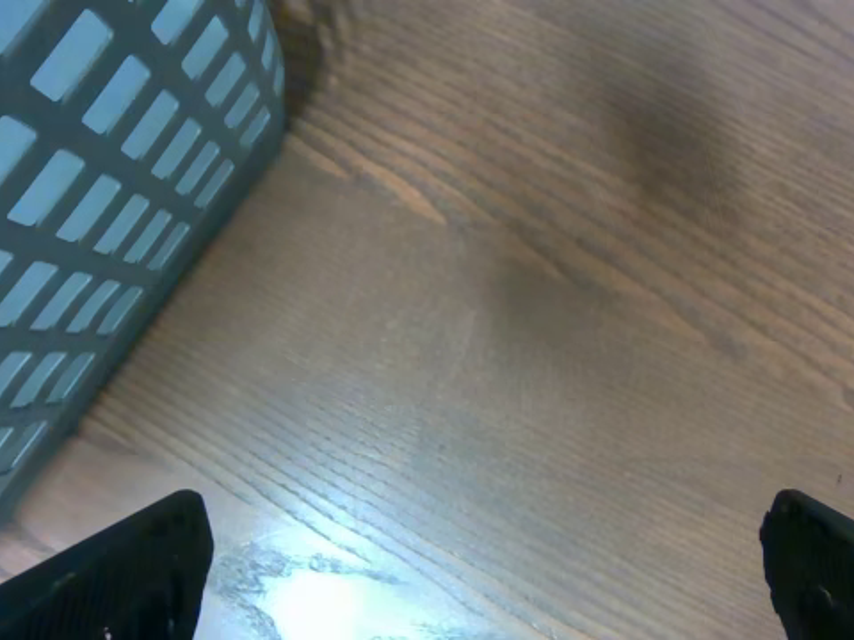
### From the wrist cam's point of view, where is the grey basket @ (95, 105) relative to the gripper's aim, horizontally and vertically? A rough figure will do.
left by 12 cm and up by 5 cm

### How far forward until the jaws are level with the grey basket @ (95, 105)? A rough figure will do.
12 cm

